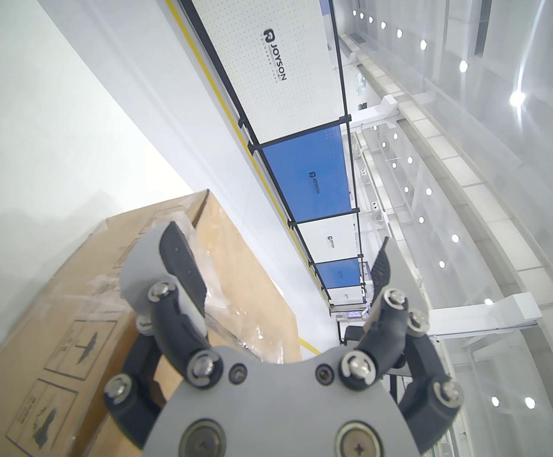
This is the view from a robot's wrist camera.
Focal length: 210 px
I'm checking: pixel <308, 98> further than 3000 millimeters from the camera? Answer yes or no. no
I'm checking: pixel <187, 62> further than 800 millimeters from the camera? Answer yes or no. yes
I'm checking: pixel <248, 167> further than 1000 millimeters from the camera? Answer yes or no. yes
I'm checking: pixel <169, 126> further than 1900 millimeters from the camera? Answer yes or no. no
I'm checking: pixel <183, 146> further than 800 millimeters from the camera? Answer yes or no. yes
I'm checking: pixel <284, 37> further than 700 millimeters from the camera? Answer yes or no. yes
